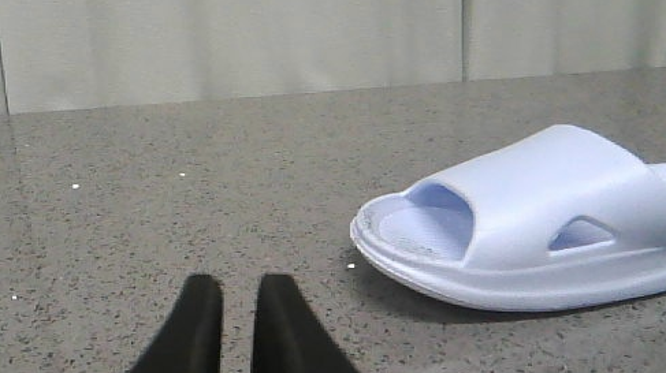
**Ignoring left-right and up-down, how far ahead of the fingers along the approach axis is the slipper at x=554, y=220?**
around 15.9cm

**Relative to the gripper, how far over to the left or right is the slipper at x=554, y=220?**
13.7cm to the right

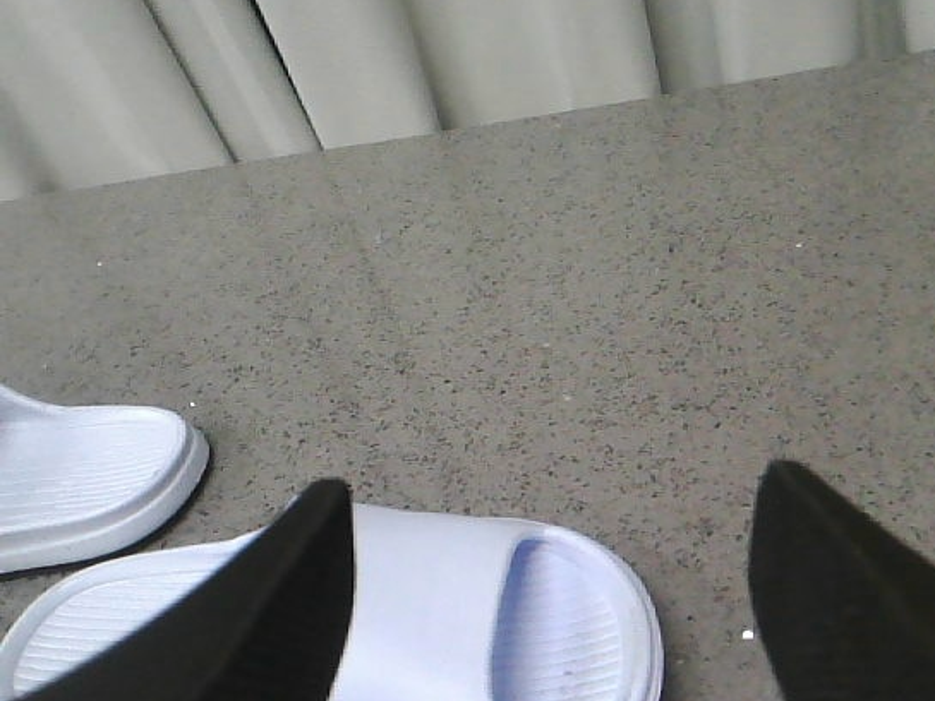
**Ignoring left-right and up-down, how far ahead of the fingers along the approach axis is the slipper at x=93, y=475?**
around 22.9cm

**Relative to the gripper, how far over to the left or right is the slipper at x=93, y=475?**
20.2cm to the left

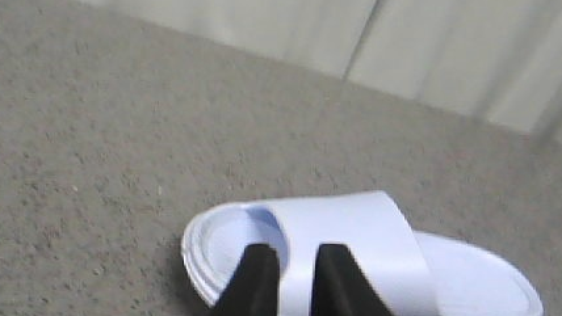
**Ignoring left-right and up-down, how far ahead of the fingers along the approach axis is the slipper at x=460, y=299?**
around 22.7cm

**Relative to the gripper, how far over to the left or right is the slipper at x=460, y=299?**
10.0cm to the right

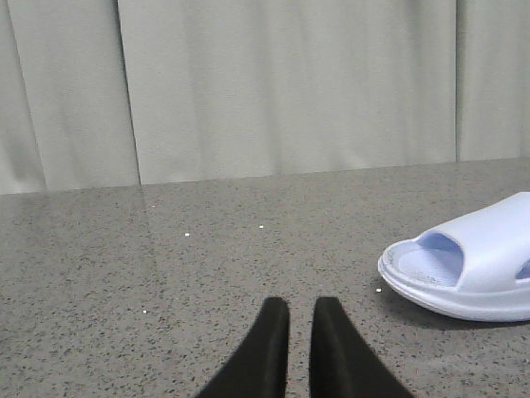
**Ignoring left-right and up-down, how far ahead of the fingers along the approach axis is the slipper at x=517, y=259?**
around 15.9cm

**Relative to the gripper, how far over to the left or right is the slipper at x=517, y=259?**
13.5cm to the right

